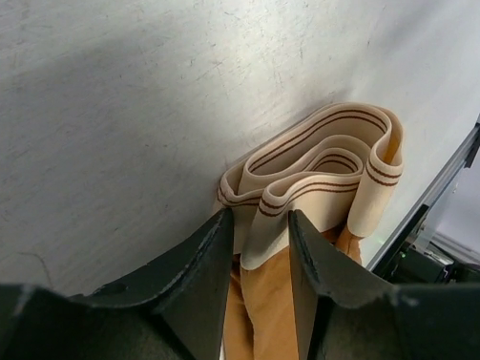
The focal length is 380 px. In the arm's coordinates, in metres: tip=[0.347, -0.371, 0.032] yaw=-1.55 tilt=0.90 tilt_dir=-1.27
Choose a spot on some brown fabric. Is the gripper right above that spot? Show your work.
Brown fabric: pixel (261, 358)
Going straight down, the gripper lands at: (261, 215)
Gap right in the picture ~ -0.007 m
Gap up in the picture ~ -0.104 m
Picture right, in the arm's axes = (cos(yaw), sin(yaw)) = (cos(-1.55), sin(-1.55)) = (0.021, -1.000)
Picture up, in the arm's axes = (-sin(yaw), cos(yaw)) = (1.000, 0.021)
Move = gap right * picture right + gap up * picture up = -0.007 * (0.021, -1.000) + (-0.104) * (1.000, 0.021) = (-0.104, 0.005) m
Goal = tip + move = (0.347, -0.371) + (-0.104, 0.005) = (0.243, -0.366) m
Distance to move = sqrt((-0.104)**2 + 0.005**2) = 0.104 m
Lined up (within 0.02 m)? 0.104 >= 0.02, so no
